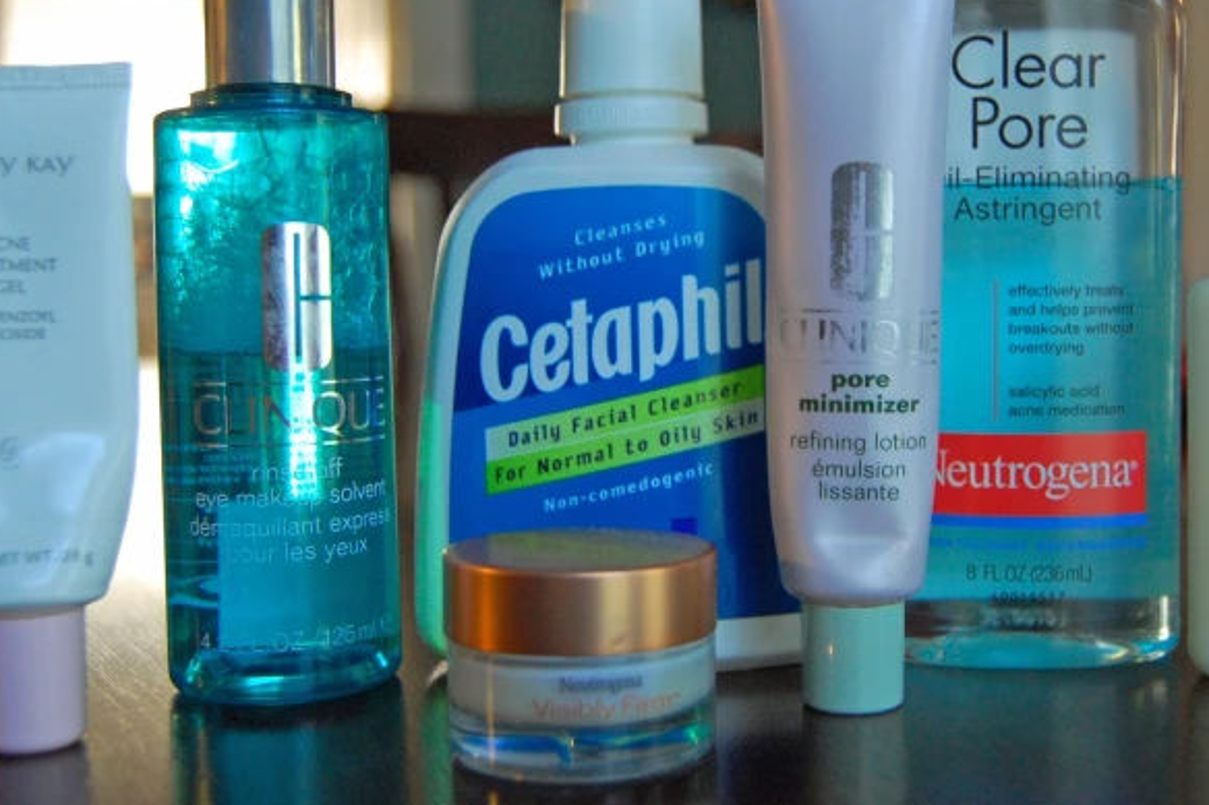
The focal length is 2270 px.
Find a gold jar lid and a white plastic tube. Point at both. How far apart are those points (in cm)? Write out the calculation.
Gold jar lid: at (580, 592), depth ~ 41.6 cm
White plastic tube: at (856, 265), depth ~ 45.1 cm
Offset across the image ~ 8.0 cm
Depth offset = 45.1 - 41.6 = 3.5 cm
Straight-line distance = sqrt(offset across the image**2 + depth offset**2) = sqrt(8.0**2 + 3.5**2) = 8.7 cm
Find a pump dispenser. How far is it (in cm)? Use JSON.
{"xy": [609, 288], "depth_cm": 49.1}
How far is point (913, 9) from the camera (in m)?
0.46
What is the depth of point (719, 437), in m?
0.49
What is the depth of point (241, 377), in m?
0.47
